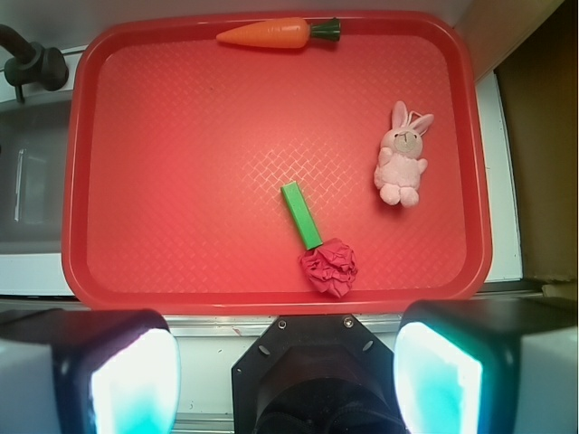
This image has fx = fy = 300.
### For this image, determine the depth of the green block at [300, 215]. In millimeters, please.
275 mm

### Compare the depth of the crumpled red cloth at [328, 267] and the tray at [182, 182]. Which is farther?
the tray

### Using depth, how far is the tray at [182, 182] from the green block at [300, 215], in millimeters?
130 mm

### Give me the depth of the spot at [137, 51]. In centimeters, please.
32.9 cm

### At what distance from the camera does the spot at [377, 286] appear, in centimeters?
29.0 cm

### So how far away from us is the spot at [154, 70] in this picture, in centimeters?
32.4 cm

